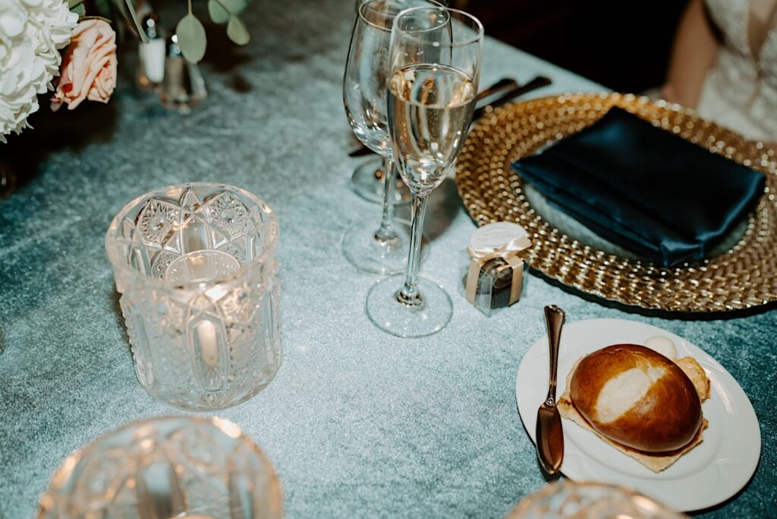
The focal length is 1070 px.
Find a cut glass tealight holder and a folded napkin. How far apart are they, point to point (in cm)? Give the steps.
Cut glass tealight holder: at (199, 292), depth ≈ 63.7 cm
Folded napkin: at (646, 188), depth ≈ 86.2 cm
Gap across the image ≈ 33.0 cm
Depth gap = 86.2 − 63.7 = 22.5 cm
Total distance = √(gap across the image² + depth gap²) = √(33.0² + 22.5²) = 39.9 cm
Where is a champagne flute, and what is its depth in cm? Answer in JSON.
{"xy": [426, 147], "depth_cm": 69.3}
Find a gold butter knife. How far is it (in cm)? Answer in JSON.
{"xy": [548, 406], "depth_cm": 68.4}
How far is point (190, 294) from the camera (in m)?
0.636
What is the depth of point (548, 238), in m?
0.832
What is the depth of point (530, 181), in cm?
88.1
